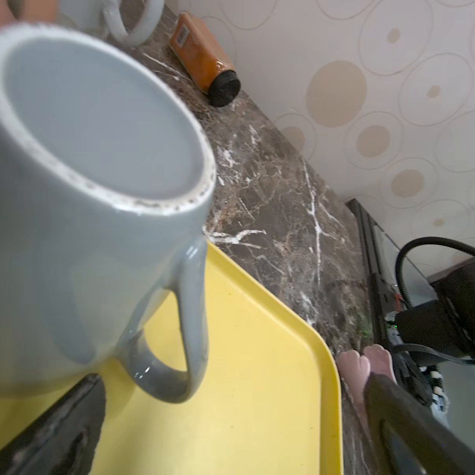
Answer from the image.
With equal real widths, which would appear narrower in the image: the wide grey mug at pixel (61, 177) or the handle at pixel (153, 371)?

The handle.

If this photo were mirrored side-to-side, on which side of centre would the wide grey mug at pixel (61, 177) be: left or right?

Right.

